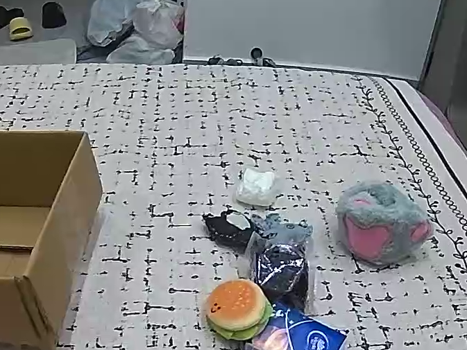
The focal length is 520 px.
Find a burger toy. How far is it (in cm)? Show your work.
Location: (236, 308)
Endpoints: (217, 333), (257, 285)
Apparent size = √((257 - 217)² + (333 - 285)²) = 62 px
Real size ≈ 5.3 cm
Distance from the camera = focal length · real size / apparent size = 520 · 5.3 / 62 = 44.5 cm
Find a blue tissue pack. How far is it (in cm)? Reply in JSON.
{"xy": [298, 343], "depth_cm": 41.8}
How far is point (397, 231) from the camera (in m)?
0.499
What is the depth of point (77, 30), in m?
2.095
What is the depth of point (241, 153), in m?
0.664
